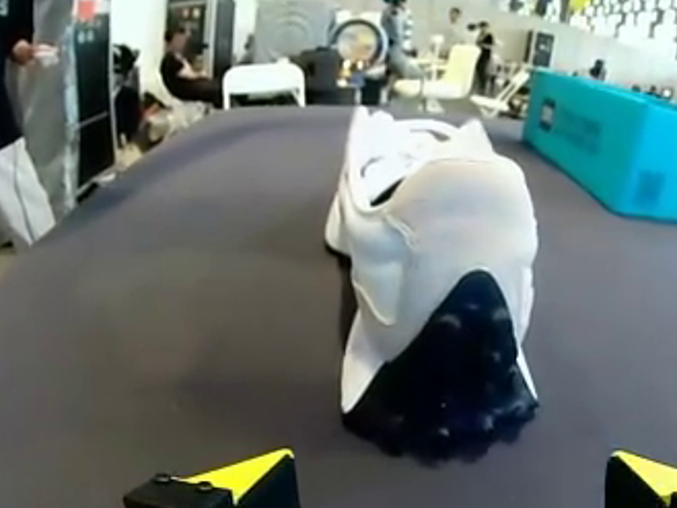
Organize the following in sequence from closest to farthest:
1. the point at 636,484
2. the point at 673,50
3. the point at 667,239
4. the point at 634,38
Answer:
1. the point at 636,484
2. the point at 667,239
3. the point at 673,50
4. the point at 634,38

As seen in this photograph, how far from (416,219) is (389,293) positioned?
3.1 cm

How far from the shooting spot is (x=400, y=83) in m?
3.05

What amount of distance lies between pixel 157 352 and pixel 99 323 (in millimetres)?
63

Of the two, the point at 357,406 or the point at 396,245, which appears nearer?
the point at 396,245

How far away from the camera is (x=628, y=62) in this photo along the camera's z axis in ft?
16.01

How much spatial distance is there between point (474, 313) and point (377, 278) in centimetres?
4.1

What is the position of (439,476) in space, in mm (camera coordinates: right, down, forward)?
(39, 93, 161)

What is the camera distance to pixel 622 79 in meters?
5.00

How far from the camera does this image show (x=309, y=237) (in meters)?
0.36

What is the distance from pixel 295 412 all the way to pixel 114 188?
0.44 m

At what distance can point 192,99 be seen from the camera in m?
3.63

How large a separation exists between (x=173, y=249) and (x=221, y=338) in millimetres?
133

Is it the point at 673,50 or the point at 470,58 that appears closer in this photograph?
the point at 470,58

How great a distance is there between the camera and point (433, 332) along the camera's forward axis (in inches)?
5.85

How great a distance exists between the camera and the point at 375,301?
170 mm

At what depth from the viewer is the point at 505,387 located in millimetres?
162

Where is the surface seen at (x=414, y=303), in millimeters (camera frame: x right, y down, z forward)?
(27, 18, 152)

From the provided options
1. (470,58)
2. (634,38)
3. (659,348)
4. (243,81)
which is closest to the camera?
(659,348)

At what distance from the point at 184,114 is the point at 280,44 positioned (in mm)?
1581

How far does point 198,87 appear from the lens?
3564 mm

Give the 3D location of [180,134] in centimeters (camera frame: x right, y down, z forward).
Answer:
(-30.0, -21.9, 74.4)

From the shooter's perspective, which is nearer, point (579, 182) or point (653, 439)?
point (653, 439)
